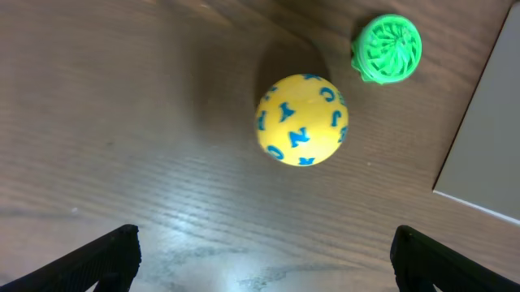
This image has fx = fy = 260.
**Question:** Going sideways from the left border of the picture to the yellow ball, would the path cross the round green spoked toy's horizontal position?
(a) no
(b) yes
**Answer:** a

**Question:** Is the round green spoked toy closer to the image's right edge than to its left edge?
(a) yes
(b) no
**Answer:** a

